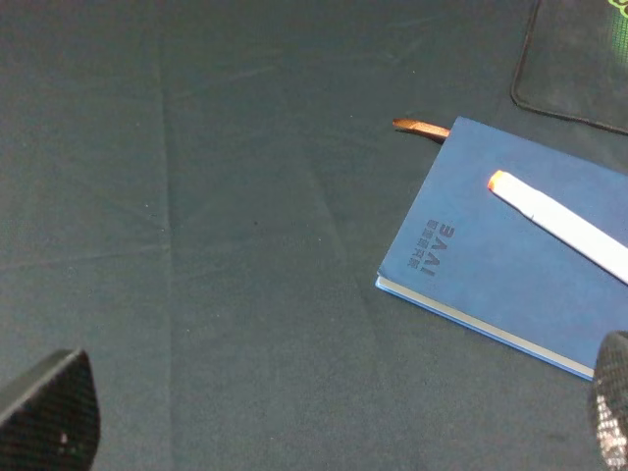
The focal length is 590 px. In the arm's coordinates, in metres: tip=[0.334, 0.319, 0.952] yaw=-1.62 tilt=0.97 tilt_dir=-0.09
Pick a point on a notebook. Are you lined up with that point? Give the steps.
Notebook: at (491, 276)
Going straight down, the gripper lands: below the image
Gap right in the image ≈ 0.116 m
Gap up in the image ≈ 0.139 m
Image right, in the arm's axes = (cos(yaw), sin(yaw)) = (cos(-1.62), sin(-1.62)) = (-0.049, -0.999)
Image up, in the arm's axes = (-sin(yaw), cos(yaw)) = (0.999, -0.049)
Move = gap right · image right + gap up · image up = 0.116 · (-0.049, -0.999) + 0.139 · (0.999, -0.049) = (0.133, -0.123) m
Target = tip + move = (0.334, 0.319) + (0.133, -0.123) = (0.467, 0.196) m
Length of the move = √(0.133² + (-0.123)²) = 0.181 m
Lined up (within 0.02 m)? 0.181 ≥ 0.02, so no
